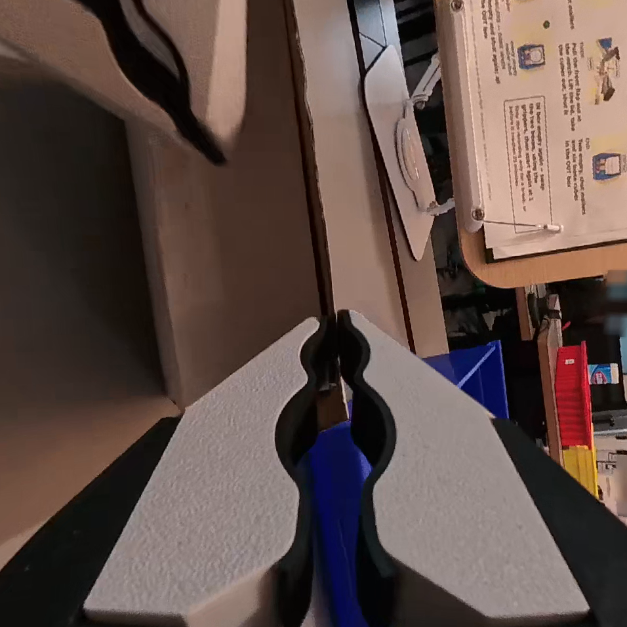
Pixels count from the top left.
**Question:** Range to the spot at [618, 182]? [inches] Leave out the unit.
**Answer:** 21.2

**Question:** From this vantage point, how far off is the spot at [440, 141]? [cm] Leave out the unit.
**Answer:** 313.6

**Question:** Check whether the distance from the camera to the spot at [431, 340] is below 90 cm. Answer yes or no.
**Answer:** Yes

